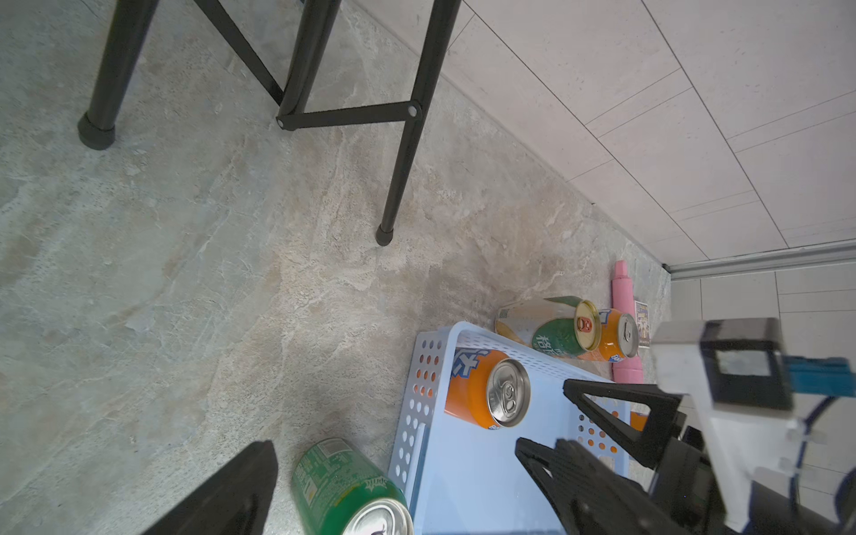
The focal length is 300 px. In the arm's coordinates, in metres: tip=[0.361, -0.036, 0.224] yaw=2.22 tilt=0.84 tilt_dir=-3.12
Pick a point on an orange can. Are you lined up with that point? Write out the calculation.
Orange can: pixel (488, 383)
Spot straight below the gripper: (288, 379)
Error right in the picture ≈ 0.133 m
Error up in the picture ≈ -0.002 m
Picture right, in the arm's axes = (cos(yaw), sin(yaw)) = (cos(2.22), sin(2.22)) = (-0.605, 0.797)
Picture up, in the arm's axes = (-sin(yaw), cos(yaw)) = (-0.797, -0.605)
Move = error right × picture right + error up × picture up = 0.133 × (-0.605, 0.797) + (-0.002) × (-0.797, -0.605) = (-0.079, 0.107) m
Target = tip + move = (0.361, -0.036) + (-0.079, 0.107) = (0.282, 0.071) m
Length of the move = √((-0.079)² + 0.107²) = 0.133 m
Lined up (within 0.02 m)? 0.133 ≥ 0.02, so no
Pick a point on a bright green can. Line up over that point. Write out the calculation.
Bright green can: pixel (349, 500)
Spot straight below the gripper: (288, 379)
Error right in the picture ≈ 0.021 m
Error up in the picture ≈ -0.060 m
Picture right, in the arm's axes = (cos(yaw), sin(yaw)) = (cos(2.22), sin(2.22)) = (-0.605, 0.797)
Picture up, in the arm's axes = (-sin(yaw), cos(yaw)) = (-0.797, -0.605)
Move = error right × picture right + error up × picture up = 0.021 × (-0.605, 0.797) + (-0.060) × (-0.797, -0.605) = (0.035, 0.053) m
Target = tip + move = (0.361, -0.036) + (0.035, 0.053) = (0.396, 0.017) m
Length of the move = √(0.035² + 0.053²) = 0.064 m
Lined up before the move (within 0.02 m)? 0.064 ≥ 0.02, so no
